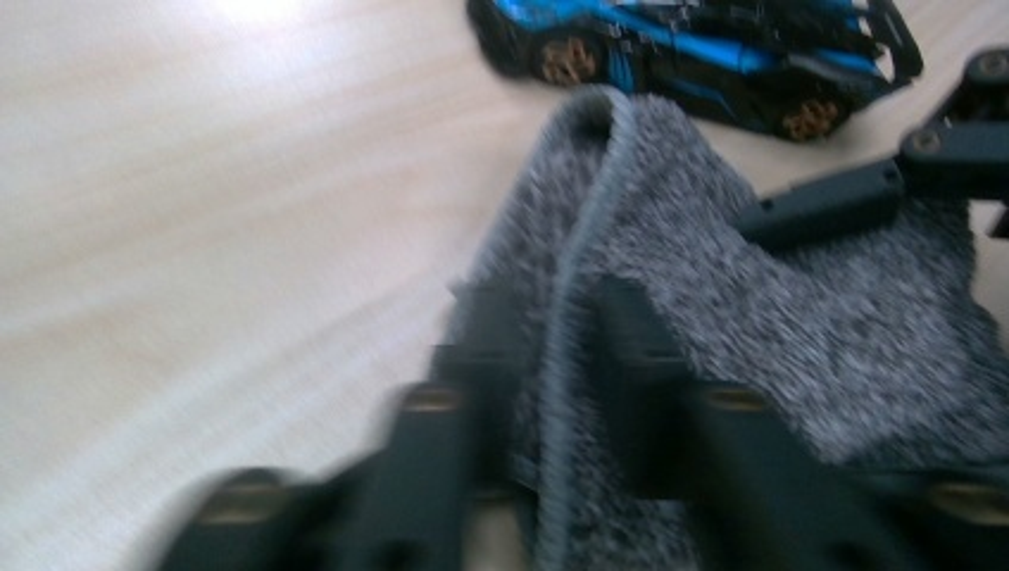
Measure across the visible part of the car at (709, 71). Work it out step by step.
True size ≈ 13.7 cm
Edges: (500, 71), (919, 71)
Apparent size = 919 - 500 = 419 px
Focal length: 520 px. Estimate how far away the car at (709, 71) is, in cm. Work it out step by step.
Depth = focal length × true size / apparent size = 520 × 13.7 / 419 = 17.0 cm
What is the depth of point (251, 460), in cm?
10.4
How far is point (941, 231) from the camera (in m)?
0.119
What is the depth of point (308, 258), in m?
0.126
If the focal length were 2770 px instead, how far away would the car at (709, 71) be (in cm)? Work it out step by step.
Depth = focal length × true size / apparent size = 2770 × 13.7 / 419 = 90.6 cm
